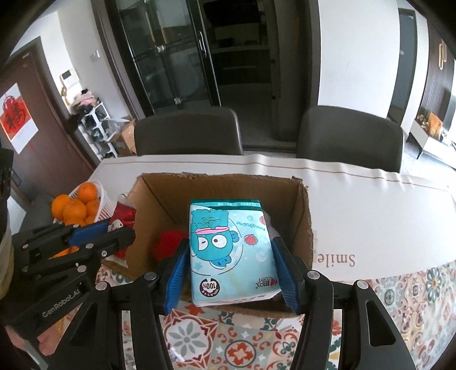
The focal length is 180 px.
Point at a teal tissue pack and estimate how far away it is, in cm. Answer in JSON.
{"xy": [231, 258], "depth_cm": 9.6}
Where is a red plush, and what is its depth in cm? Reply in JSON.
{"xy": [170, 239], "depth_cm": 25.6}
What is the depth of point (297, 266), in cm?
8.2
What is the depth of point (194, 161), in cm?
48.0
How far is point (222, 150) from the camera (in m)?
0.476
